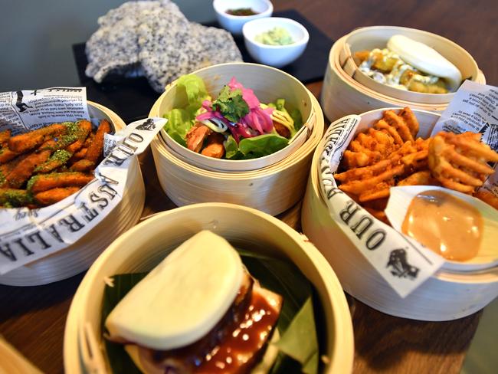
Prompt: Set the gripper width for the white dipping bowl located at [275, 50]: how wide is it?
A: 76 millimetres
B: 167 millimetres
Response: A

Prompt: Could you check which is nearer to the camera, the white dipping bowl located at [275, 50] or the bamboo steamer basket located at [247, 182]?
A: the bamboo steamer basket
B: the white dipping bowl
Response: A

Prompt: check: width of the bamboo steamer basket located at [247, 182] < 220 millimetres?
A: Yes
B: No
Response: A

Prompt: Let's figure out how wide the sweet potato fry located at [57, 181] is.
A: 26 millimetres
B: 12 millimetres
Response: B

